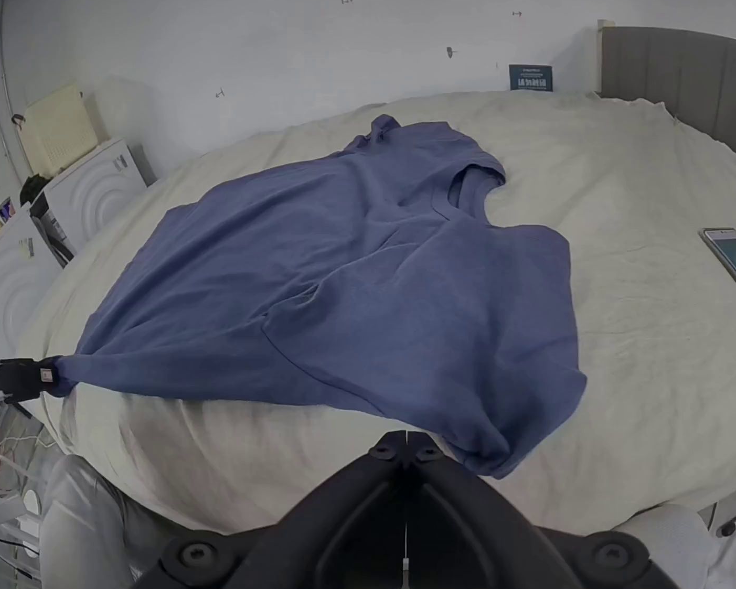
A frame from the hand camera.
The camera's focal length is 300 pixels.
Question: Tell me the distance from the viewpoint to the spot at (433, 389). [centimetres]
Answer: Depth: 14.4 centimetres.

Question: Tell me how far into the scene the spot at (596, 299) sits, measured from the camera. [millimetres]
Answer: Roughly 176 millimetres.

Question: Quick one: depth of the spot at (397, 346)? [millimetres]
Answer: 169 millimetres or so.

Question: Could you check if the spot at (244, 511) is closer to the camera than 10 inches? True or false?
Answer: True

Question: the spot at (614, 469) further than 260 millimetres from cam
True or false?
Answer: False

